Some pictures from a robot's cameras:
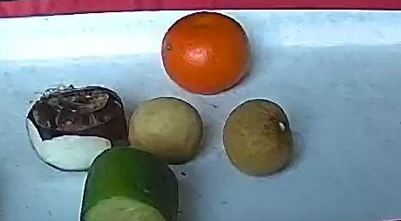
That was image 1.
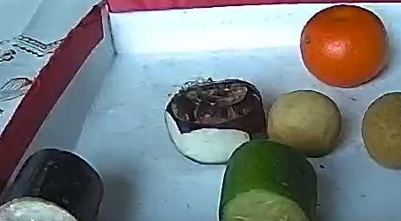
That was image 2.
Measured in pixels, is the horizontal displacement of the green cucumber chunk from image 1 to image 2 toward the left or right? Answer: right
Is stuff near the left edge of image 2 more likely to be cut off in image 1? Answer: yes
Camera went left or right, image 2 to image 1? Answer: right
